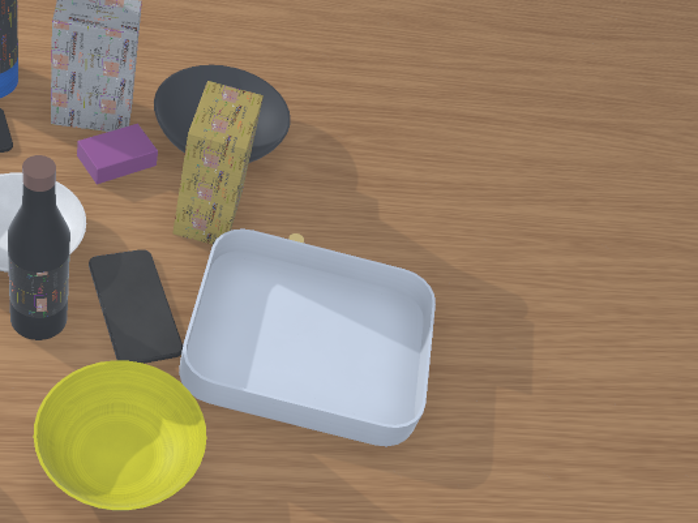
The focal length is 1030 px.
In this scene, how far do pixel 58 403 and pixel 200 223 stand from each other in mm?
292

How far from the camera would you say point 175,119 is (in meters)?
1.319

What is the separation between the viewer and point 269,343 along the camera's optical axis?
113.8 cm

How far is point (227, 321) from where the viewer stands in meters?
1.144

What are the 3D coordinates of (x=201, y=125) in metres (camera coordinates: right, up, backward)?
(-0.159, 0.146, -1.102)

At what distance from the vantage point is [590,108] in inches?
61.12

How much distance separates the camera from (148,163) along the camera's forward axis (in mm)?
1262

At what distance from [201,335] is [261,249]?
142mm

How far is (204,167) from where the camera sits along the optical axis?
1.123 m

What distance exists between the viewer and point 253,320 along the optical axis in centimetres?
115.4

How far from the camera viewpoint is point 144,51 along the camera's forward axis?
1.409m

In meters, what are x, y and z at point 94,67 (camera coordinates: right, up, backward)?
(-0.303, 0.232, -1.214)

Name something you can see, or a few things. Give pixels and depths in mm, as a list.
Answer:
- box (215, 162): 1115 mm
- block (116, 153): 1237 mm
- phone (135, 307): 1120 mm
